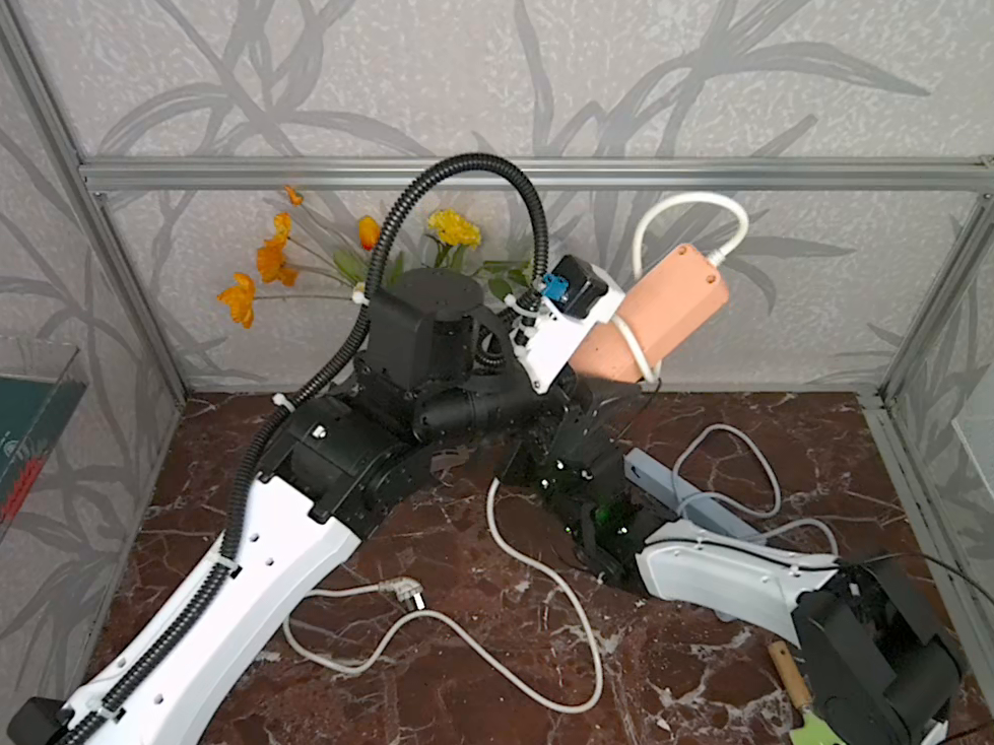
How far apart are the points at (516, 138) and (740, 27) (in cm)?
28.5
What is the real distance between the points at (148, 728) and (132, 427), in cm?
84.0
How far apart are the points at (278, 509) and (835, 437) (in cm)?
97.7
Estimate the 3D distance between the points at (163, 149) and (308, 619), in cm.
62.8
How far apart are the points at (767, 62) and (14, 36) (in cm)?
84.8
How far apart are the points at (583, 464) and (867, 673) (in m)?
0.287
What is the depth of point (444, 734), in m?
0.878
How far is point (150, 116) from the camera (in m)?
0.918
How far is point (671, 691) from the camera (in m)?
0.914
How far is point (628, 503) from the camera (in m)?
0.740
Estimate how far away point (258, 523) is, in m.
0.443
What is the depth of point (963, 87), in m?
0.900
